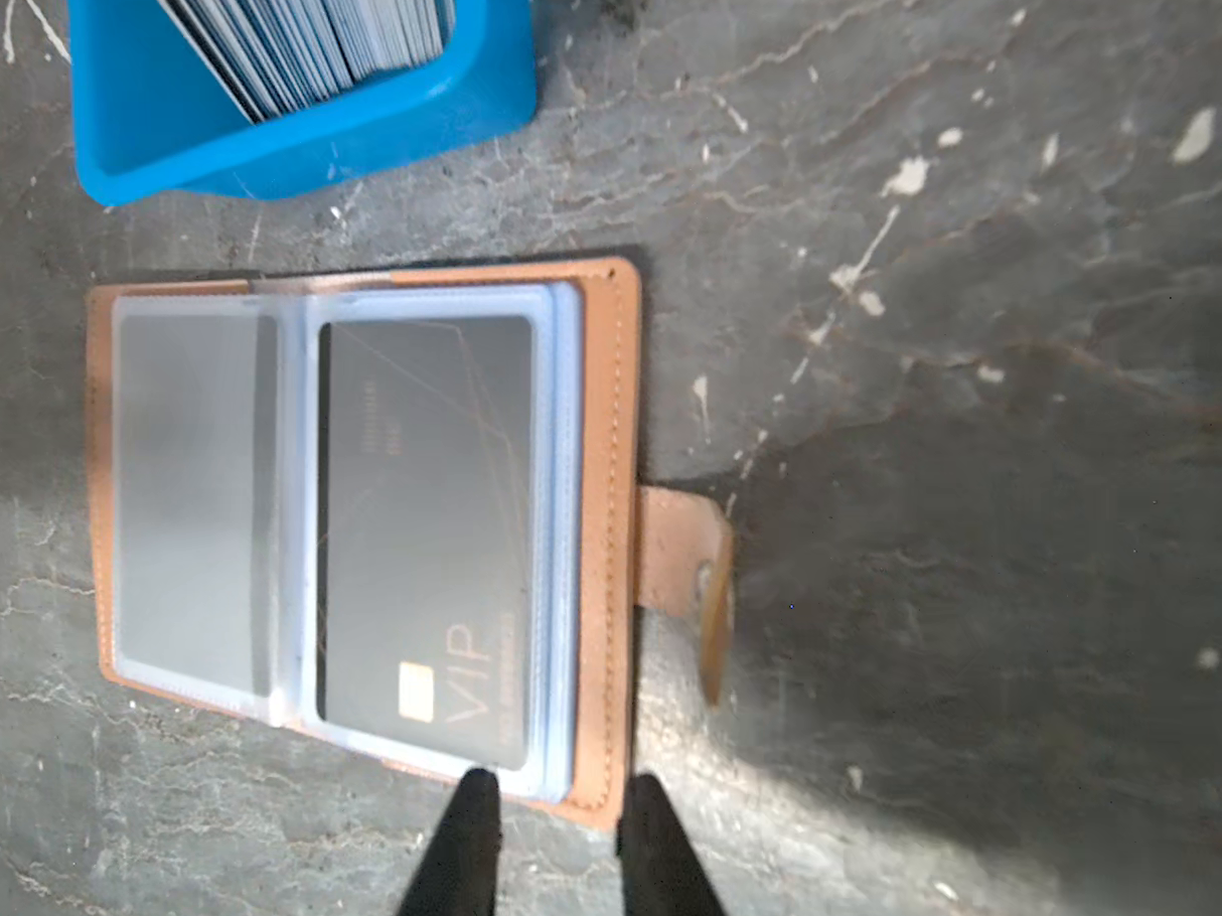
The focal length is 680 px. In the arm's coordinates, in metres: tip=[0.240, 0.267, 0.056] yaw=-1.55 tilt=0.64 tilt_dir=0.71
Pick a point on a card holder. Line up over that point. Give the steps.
Card holder: at (651, 535)
Going straight down, the gripper lands at: (637, 703)
Gap right in the picture ≈ 0.002 m
Gap up in the picture ≈ 0.029 m
Picture right, in the arm's axes = (cos(yaw), sin(yaw)) = (cos(-1.55), sin(-1.55)) = (0.021, -1.000)
Picture up, in the arm's axes = (-sin(yaw), cos(yaw)) = (1.000, 0.021)
Move = gap right × picture right + gap up × picture up = 0.002 × (0.021, -1.000) + 0.029 × (1.000, 0.021) = (0.029, -0.001) m
Target = tip + move = (0.240, 0.267) + (0.029, -0.001) = (0.269, 0.266) m
Distance to move = √(0.029² + (-0.001)²) = 0.029 m
Lined up before the move (within 0.02 m)? 0.029 ≥ 0.02, so no
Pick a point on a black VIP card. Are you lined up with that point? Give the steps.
Black VIP card: at (424, 384)
Going straight down, the gripper lands at: (637, 703)
Gap right in the picture ≈ -0.047 m
Gap up in the picture ≈ 0.057 m
Picture right, in the arm's axes = (cos(yaw), sin(yaw)) = (cos(-1.55), sin(-1.55)) = (0.021, -1.000)
Picture up, in the arm's axes = (-sin(yaw), cos(yaw)) = (1.000, 0.021)
Move = gap right × picture right + gap up × picture up = -0.047 × (0.021, -1.000) + 0.057 × (1.000, 0.021) = (0.056, 0.048) m
Target = tip + move = (0.240, 0.267) + (0.056, 0.048) = (0.296, 0.315) m
Distance to move = √(0.056² + 0.048²) = 0.074 m
Lined up (within 0.02 m)? 0.074 ≥ 0.02, so no
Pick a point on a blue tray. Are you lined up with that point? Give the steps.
Blue tray: at (162, 128)
Going straight down, the gripper lands at: (637, 703)
Gap right in the picture ≈ -0.099 m
Gap up in the picture ≈ 0.109 m
Picture right, in the arm's axes = (cos(yaw), sin(yaw)) = (cos(-1.55), sin(-1.55)) = (0.021, -1.000)
Picture up, in the arm's axes = (-sin(yaw), cos(yaw)) = (1.000, 0.021)
Move = gap right × picture right + gap up × picture up = -0.099 × (0.021, -1.000) + 0.109 × (1.000, 0.021) = (0.107, 0.101) m
Target = tip + move = (0.240, 0.267) + (0.107, 0.101) = (0.347, 0.368) m
Distance to move = √(0.107² + 0.101²) = 0.147 m
Lined up (within 0.02 m)? 0.147 ≥ 0.02, so no
